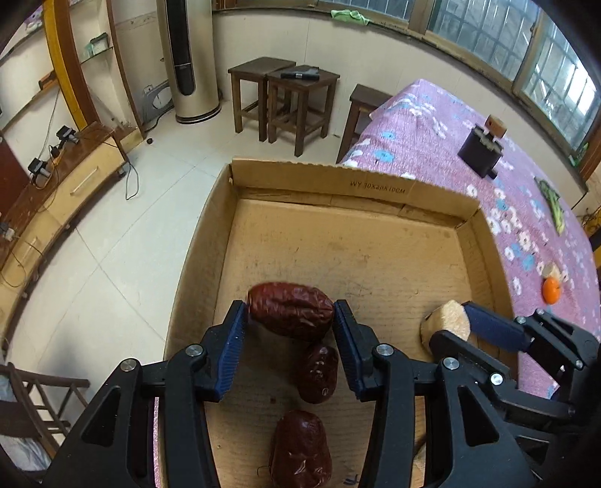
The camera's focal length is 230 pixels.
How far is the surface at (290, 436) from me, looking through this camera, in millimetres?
About 77 mm from the camera.
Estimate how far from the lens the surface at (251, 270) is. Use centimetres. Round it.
Around 14 cm.
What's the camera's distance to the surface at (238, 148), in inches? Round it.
I'd say 53 in.
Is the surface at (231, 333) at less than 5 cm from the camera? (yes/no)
No
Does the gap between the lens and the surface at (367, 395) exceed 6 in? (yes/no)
No
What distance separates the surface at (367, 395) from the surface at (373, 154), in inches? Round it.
Roughly 9 in.
